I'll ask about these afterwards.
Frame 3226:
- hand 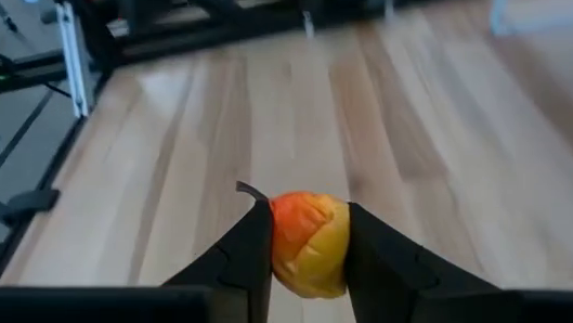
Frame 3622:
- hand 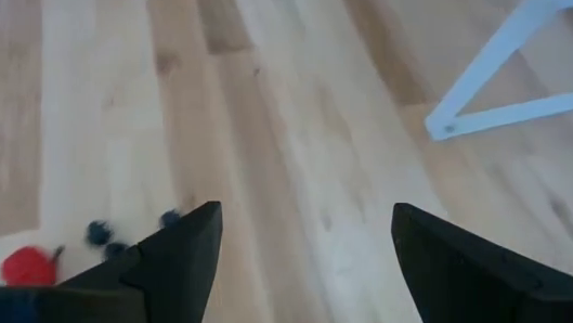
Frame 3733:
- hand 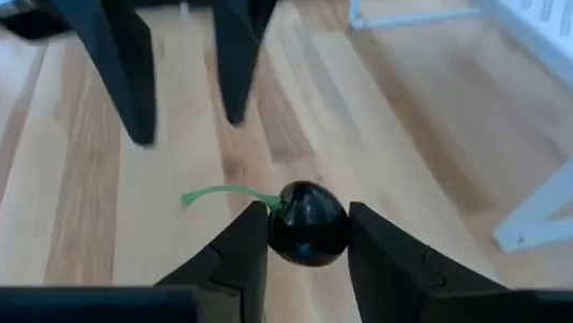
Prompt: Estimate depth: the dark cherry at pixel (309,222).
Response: 3.7 inches

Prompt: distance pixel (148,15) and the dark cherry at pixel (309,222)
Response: 17.5 inches

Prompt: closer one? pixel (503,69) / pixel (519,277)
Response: pixel (519,277)

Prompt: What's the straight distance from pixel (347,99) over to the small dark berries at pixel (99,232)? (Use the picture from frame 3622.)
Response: 7.8 inches

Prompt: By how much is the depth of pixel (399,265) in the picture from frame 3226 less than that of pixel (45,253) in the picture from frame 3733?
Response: 7.0 inches

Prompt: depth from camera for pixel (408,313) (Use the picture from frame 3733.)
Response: 2.6 inches

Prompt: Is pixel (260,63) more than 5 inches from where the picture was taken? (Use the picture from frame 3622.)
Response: yes

